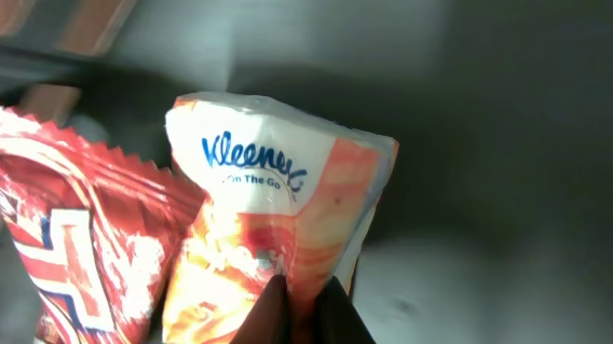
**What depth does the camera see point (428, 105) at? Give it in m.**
0.099m

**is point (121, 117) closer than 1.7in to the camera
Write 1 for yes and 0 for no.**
0

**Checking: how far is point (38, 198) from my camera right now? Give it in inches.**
3.4in

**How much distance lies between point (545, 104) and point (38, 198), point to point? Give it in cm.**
13.4cm

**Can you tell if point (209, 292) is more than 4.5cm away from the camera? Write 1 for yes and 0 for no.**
1

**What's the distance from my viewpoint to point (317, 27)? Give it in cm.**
9.8cm

